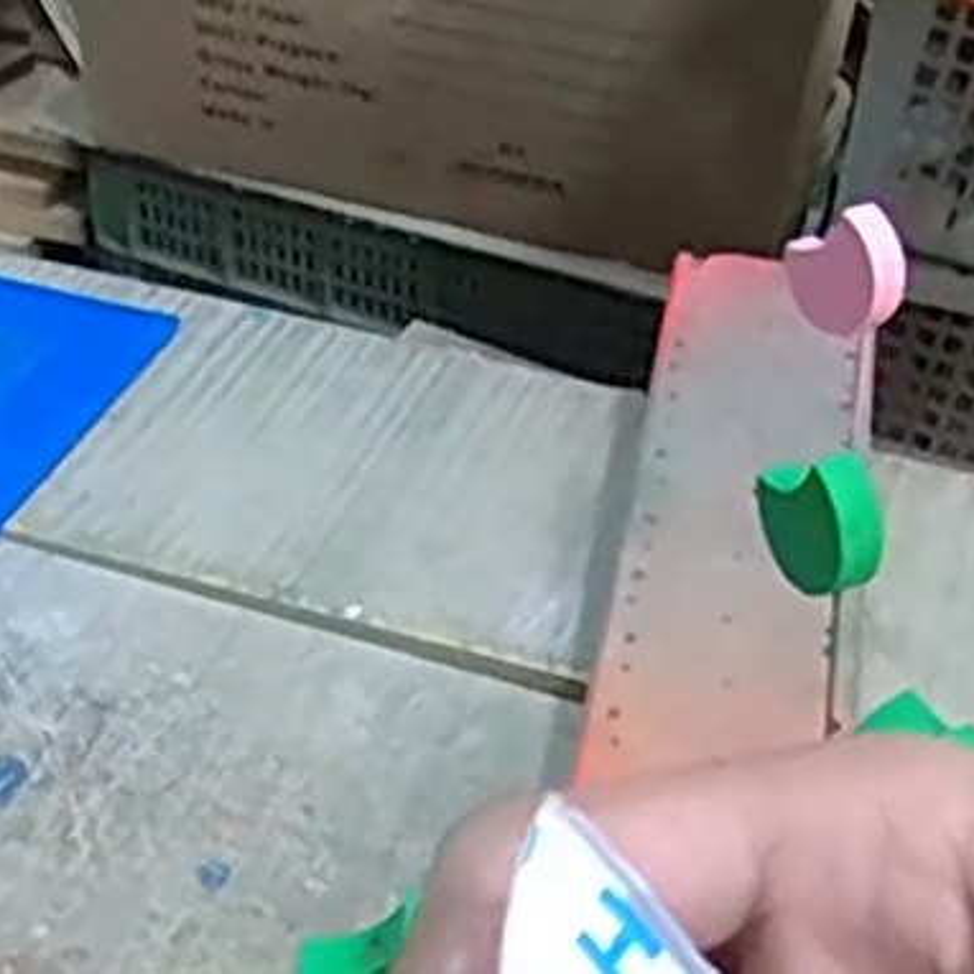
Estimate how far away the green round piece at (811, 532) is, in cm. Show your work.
Edge pixels: (803, 462), (831, 595)
Real size ~ 3.5 cm
Apparent size = sqrt((831 - 803)**2 + (595 - 462)**2) = 136 px
Focal length ~ 1710 px
Depth = focal length * real size / apparent size = 1710 * 3.5 / 136 = 44.0 cm
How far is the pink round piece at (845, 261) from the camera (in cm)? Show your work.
Edge pixels: (796, 304), (902, 241)
Real size ~ 3.9 cm
Apparent size = sqrt((902 - 796)**2 + (304 - 241)**2) = 123 px
Depth = focal length * real size / apparent size = 1710 * 3.9 / 123 = 54.2 cm
